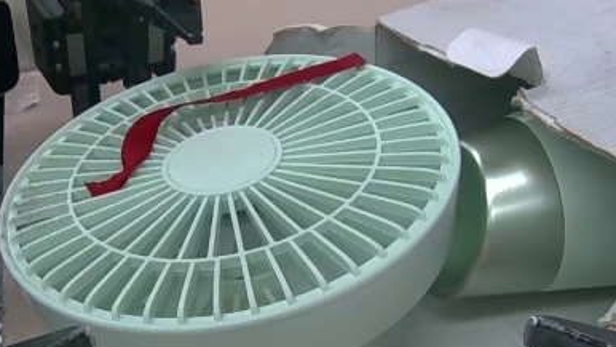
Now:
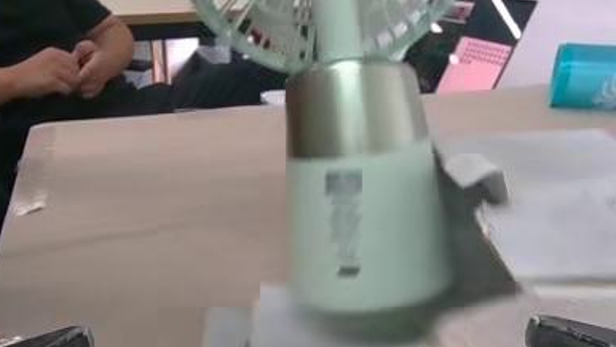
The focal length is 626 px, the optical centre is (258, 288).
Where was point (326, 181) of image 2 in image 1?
moved
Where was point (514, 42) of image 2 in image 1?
out of view
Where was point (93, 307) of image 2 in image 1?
hidden
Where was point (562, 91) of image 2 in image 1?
out of view
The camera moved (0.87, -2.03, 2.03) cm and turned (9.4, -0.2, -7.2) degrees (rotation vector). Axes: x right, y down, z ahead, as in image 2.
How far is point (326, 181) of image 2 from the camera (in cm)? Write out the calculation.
Same point in image 1: it moved, so can't triangulate
Estimated depth ≈ 26.2 cm
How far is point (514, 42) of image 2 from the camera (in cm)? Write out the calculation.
Same point in image 1: out of view, so can't triangulate
Estimated depth ≈ 93.7 cm
